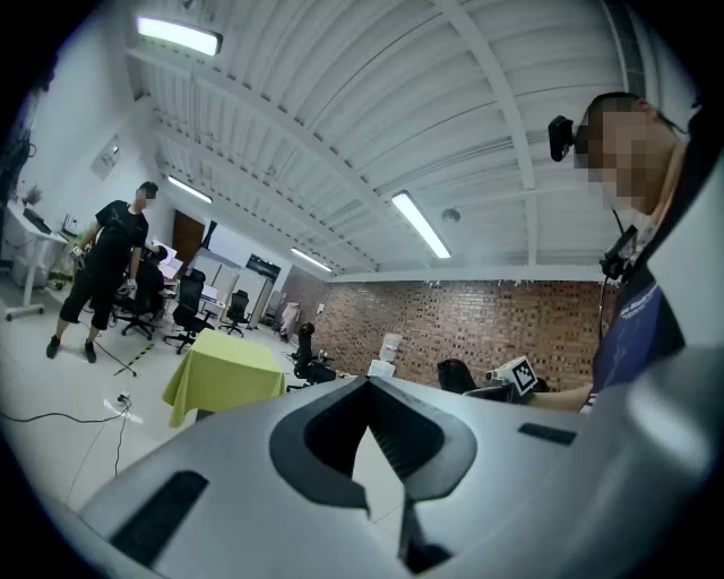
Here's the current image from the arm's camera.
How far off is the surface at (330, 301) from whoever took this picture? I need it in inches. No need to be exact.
roughly 199 inches

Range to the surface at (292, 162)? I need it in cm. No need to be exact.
roughly 192 centimetres

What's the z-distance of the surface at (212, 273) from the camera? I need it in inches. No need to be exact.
roughly 163 inches

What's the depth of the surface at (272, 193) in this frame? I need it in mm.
roughly 2560 millimetres

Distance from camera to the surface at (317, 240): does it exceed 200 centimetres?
yep

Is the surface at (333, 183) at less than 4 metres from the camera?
yep

